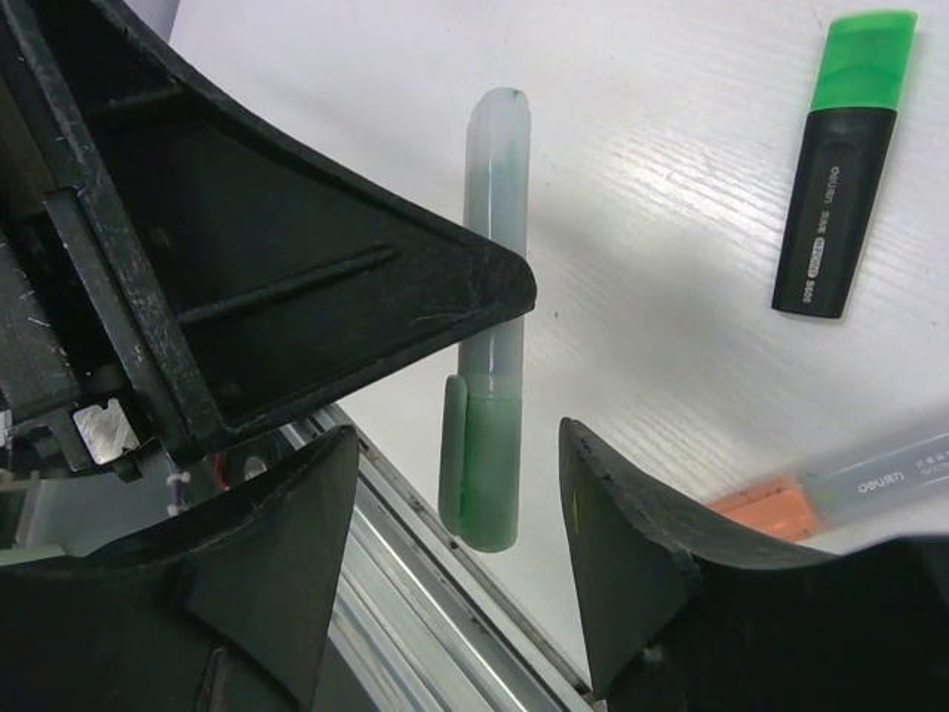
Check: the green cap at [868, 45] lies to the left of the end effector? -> no
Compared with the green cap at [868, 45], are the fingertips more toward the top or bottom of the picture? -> bottom
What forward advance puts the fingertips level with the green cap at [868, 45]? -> 122 mm
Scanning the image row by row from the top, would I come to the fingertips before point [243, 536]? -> yes
